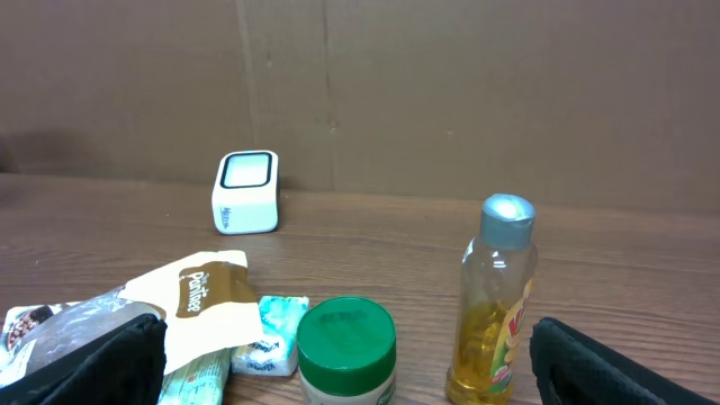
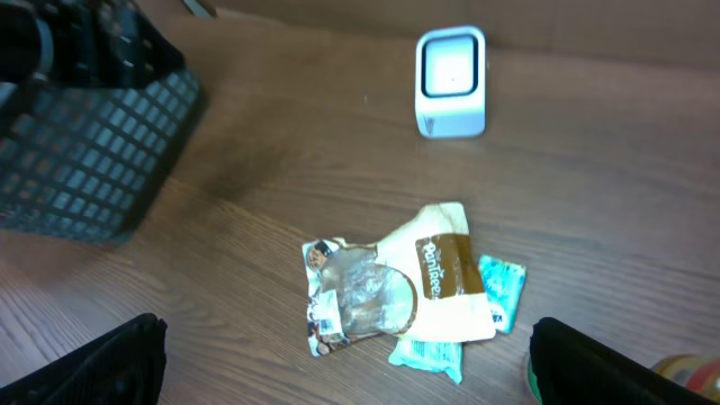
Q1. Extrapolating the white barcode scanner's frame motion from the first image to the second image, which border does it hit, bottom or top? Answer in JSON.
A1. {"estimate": "top"}

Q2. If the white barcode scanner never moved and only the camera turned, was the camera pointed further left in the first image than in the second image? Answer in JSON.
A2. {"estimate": "no"}

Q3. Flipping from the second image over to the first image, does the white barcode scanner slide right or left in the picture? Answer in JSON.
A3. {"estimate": "left"}

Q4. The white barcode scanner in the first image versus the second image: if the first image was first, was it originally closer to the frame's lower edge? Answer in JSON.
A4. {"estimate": "yes"}

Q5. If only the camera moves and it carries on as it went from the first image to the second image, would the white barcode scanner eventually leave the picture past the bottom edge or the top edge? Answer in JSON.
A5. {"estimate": "the top edge"}

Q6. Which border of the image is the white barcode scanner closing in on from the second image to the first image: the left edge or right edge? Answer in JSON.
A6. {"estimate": "left edge"}

